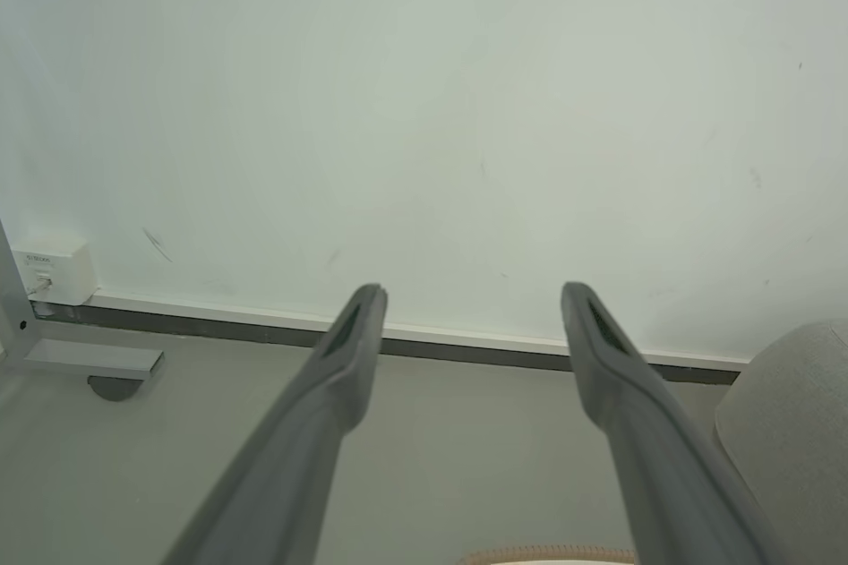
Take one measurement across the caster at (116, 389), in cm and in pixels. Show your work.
Physical size ~ 6.0 cm
Opposite edges: (91, 387), (135, 391)
Size in pixels = sqrt((135 - 91)**2 + (391 - 387)**2) = 44 px
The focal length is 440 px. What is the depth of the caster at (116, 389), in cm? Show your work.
Depth = focal length * physical size / size in pixels = 440 * 6.0 / 44 = 60.0 cm
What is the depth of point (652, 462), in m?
0.07
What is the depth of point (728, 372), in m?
0.87
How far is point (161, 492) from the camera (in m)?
0.52
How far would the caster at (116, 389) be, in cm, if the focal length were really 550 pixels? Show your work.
Depth = focal length * physical size / size in pixels = 550 * 6.0 / 44 = 75.0 cm
